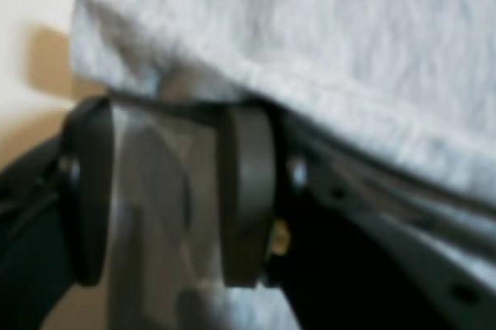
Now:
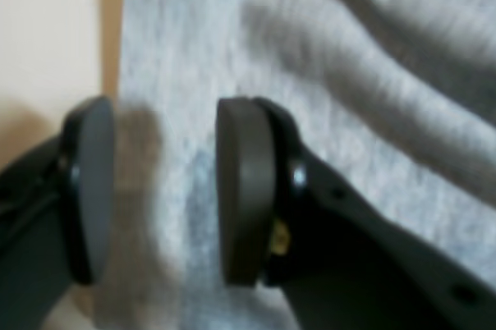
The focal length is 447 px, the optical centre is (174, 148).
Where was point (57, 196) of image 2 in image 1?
on the gripper
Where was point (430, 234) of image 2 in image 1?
out of view
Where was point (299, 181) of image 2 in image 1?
on the gripper
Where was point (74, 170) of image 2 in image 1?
on the gripper
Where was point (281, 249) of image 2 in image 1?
on the gripper
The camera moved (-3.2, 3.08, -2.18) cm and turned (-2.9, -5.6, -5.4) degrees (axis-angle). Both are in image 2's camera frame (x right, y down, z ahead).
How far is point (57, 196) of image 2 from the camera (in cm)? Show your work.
Match in image 1: it moves with the camera, so can't triangulate
Depth by eye ≈ 8.8 cm
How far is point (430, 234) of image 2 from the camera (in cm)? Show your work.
Match in image 1: out of view, so can't triangulate
Depth by eye ≈ 14.5 cm
